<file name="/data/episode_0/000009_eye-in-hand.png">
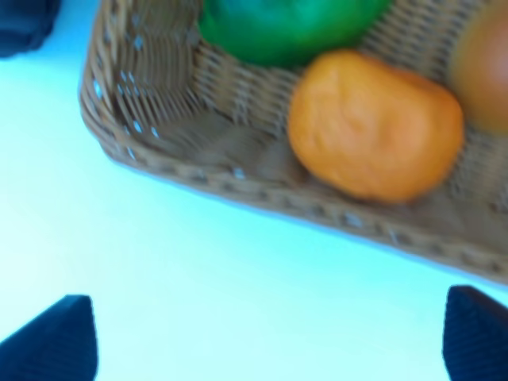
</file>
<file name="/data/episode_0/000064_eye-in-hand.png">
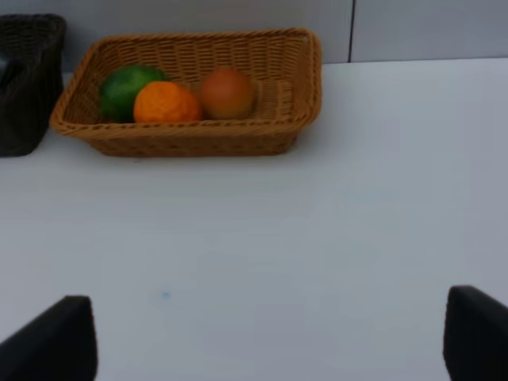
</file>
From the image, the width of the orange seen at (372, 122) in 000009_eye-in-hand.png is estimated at 0.074 m.
